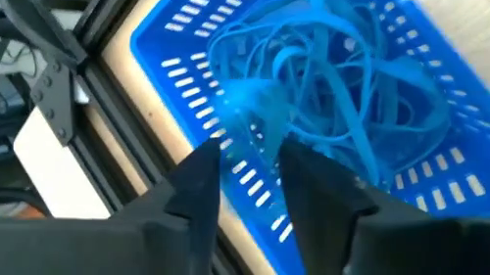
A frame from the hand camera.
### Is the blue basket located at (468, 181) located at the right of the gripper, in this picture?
Yes.

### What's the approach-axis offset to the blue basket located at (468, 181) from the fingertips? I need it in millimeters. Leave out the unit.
11

